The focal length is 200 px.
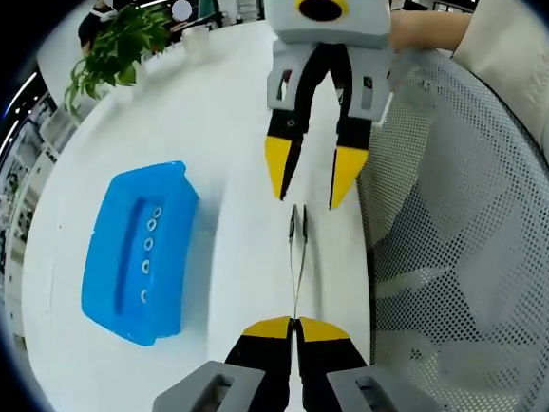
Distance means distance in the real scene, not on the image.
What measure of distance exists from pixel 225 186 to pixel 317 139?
13.0 centimetres

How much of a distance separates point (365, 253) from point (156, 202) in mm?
246

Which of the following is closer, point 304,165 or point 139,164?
point 304,165

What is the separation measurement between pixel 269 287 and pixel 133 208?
7.99 inches

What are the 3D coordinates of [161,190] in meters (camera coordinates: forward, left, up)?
(0.214, 0.136, 0.021)

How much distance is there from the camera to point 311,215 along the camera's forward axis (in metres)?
0.193

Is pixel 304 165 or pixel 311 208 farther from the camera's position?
pixel 304 165

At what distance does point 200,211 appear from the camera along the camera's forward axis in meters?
0.211

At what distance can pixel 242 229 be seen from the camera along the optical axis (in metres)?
0.195

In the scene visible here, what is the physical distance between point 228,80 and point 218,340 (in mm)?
466

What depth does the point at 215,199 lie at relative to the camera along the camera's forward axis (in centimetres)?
21.6

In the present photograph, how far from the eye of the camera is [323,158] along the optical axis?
0.229 meters

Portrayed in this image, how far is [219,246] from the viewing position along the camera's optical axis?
7.41 inches

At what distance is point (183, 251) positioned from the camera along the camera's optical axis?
0.181m

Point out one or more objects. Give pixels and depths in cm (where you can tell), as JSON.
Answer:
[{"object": "white table", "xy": [239, 115], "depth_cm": 29.3}, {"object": "bare forearm", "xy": [428, 29]}, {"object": "leafy plant", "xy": [116, 52]}, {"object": "blue container", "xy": [110, 258]}]

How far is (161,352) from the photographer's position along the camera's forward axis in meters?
0.138

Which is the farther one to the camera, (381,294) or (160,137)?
(160,137)

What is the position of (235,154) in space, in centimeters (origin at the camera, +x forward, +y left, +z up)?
(24.8, 5.1, 6.6)
